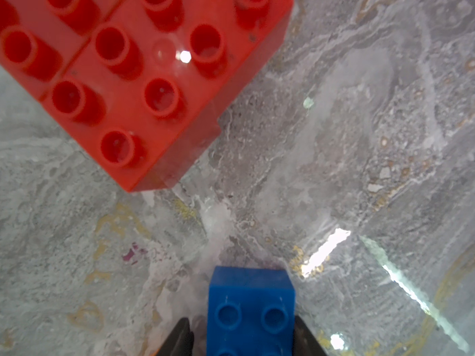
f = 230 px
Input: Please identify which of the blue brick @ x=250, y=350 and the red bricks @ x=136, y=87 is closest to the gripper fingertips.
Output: the blue brick
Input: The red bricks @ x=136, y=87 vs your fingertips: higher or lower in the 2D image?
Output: higher
